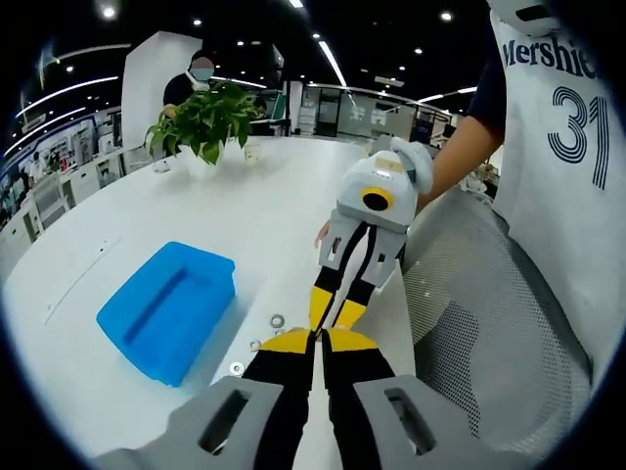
I want the one farther from the camera, point (203, 82) or point (287, 123).
a. point (203, 82)
b. point (287, 123)
b. point (287, 123)
Is point (365, 267) set back farther from the camera than point (424, 238)?
a. Yes
b. No
b. No
From the camera, how far is point (401, 90)?
a. 7144 millimeters
b. 4109 millimeters
c. 12423 millimeters
b. 4109 millimeters
